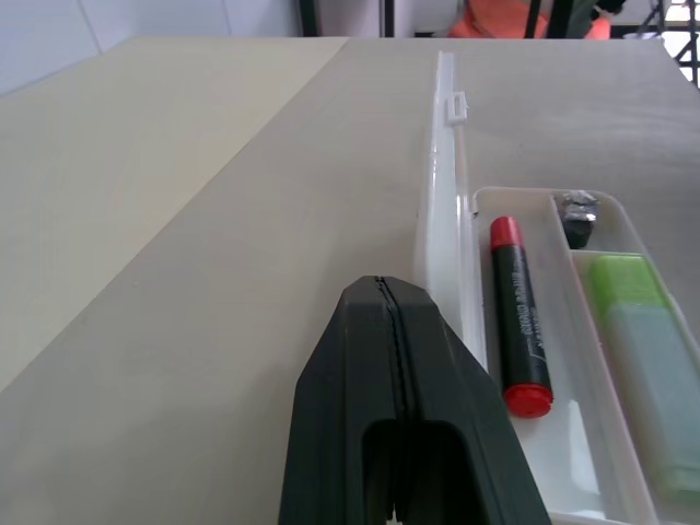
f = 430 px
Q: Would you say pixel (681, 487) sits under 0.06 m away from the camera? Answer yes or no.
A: No
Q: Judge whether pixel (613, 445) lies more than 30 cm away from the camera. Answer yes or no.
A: No
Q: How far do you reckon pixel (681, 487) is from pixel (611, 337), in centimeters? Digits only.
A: 6.3
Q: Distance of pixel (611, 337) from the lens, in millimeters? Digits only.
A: 185
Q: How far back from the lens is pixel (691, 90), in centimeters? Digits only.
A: 42.5
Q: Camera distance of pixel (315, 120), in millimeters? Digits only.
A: 421
